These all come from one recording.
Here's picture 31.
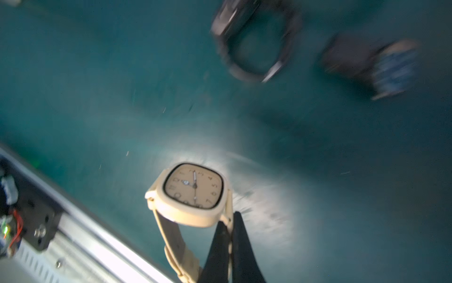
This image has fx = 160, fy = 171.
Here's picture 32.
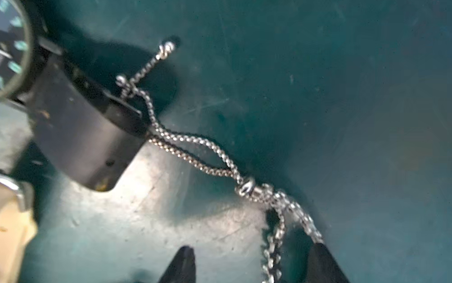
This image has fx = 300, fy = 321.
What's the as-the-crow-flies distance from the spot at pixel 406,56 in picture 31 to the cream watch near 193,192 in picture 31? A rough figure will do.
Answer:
189 mm
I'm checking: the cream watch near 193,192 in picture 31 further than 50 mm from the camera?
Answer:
Yep.
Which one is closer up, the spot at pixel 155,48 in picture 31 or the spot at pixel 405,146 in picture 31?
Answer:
The spot at pixel 405,146 in picture 31 sits closer.
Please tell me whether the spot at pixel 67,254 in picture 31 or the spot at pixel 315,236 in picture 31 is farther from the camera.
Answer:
Farther: the spot at pixel 67,254 in picture 31
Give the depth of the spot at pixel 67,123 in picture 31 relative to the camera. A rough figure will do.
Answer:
It's 224 mm away.
